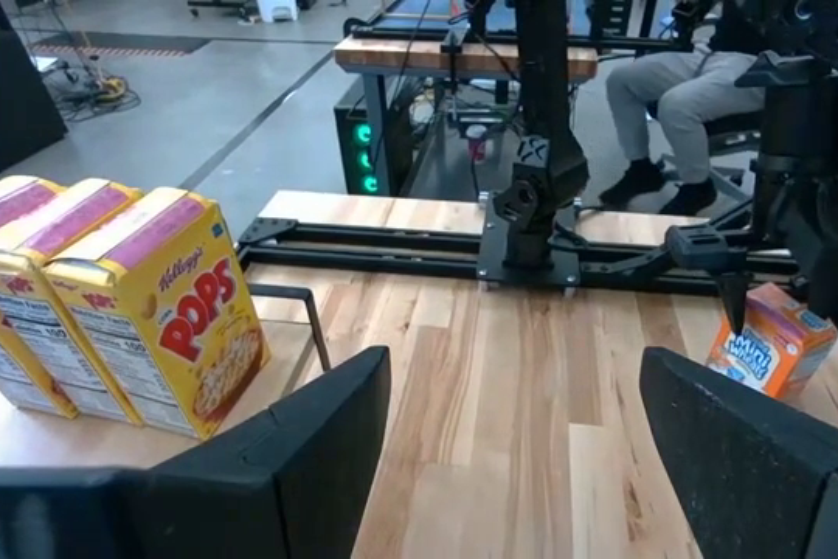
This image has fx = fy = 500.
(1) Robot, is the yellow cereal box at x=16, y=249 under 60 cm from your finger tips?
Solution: Yes.
